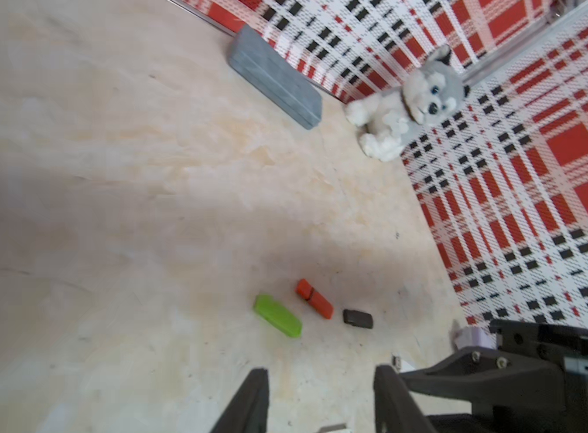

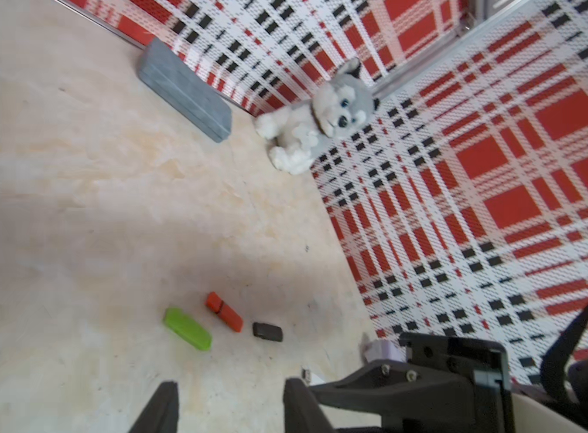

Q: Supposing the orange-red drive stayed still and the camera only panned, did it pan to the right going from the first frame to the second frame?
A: yes
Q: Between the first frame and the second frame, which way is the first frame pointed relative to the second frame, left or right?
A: left
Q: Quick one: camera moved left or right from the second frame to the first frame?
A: left
